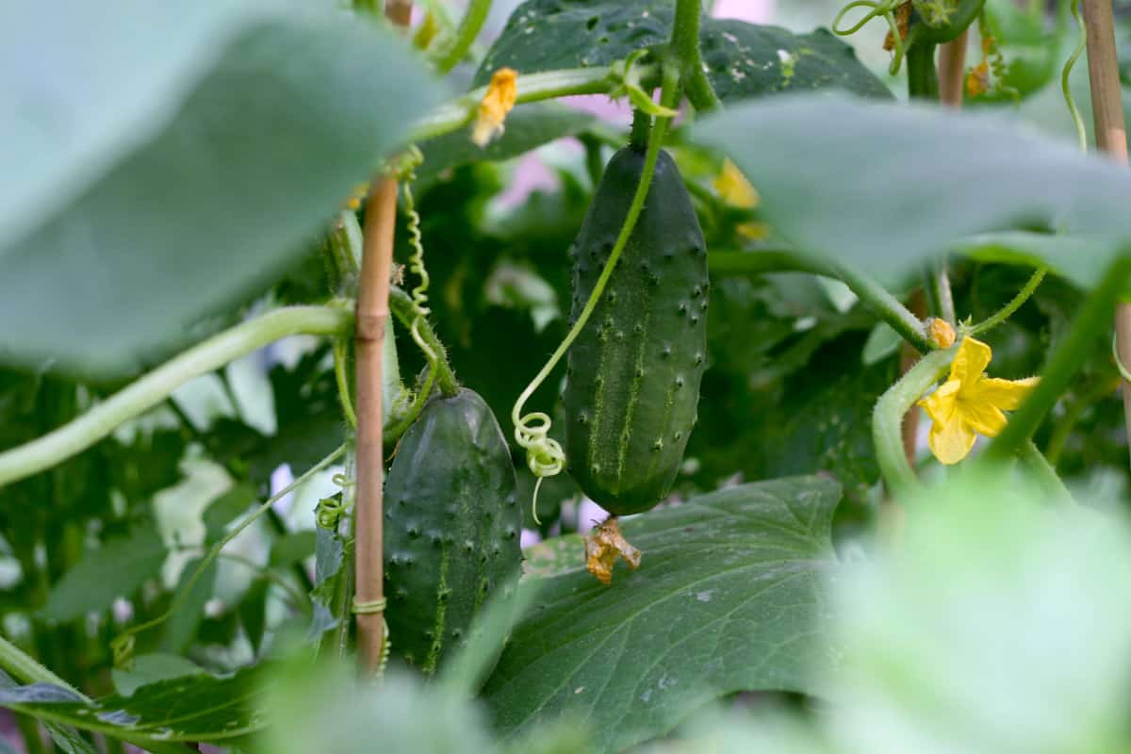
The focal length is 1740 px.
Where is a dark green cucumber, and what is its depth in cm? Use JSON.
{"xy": [634, 340], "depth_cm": 53.0}
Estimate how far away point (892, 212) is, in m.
0.338
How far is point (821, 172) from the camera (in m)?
0.345
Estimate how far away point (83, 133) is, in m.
0.317
